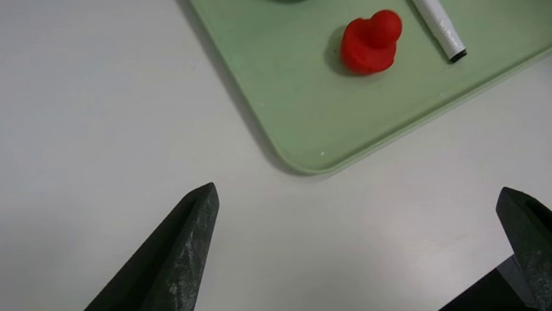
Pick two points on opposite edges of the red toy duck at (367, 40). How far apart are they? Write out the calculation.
True size ≈ 4.3 cm
Edge pixels: (343, 34), (395, 47)
Apparent size = √((395 − 343)² + (47 − 34)²) = 54 px
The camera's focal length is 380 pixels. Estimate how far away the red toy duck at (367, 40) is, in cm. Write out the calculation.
Depth = focal length × true size / apparent size = 380 × 4.3 / 54 = 30.3 cm
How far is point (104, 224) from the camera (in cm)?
25.4
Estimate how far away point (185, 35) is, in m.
0.28
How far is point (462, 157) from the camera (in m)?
0.33
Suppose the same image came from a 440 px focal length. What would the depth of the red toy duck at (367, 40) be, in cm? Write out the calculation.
Depth = focal length × true size / apparent size = 440 × 4.3 / 54 = 35.0 cm
